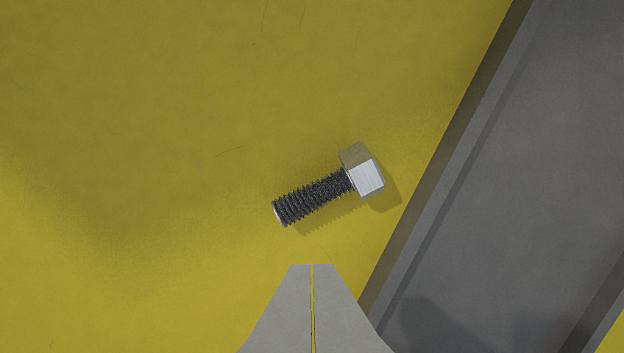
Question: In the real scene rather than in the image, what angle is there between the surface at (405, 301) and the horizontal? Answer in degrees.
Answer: 0°

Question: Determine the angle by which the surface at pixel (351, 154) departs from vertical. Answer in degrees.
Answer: 30°

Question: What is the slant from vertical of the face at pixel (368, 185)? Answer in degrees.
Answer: 90°

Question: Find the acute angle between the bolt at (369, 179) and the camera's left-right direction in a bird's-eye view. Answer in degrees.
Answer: 27°

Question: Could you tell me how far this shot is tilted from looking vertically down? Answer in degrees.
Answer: 15°

